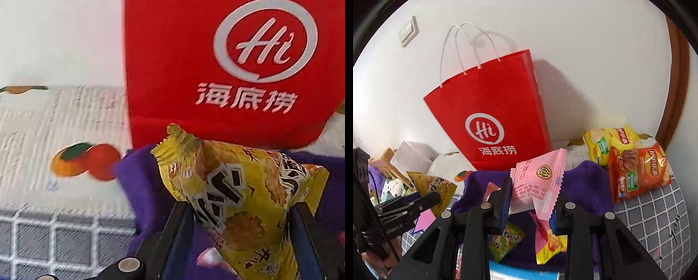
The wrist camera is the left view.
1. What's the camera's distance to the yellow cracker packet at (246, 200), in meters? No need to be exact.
That's 0.10 m.
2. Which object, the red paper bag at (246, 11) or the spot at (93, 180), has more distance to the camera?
It's the spot at (93, 180).
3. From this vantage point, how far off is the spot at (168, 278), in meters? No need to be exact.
The depth is 0.08 m.
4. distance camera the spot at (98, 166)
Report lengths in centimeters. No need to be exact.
That's 31 cm.
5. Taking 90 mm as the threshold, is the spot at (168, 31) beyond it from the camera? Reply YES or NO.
YES
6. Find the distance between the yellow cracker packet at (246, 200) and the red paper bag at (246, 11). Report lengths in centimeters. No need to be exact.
Around 15 cm.
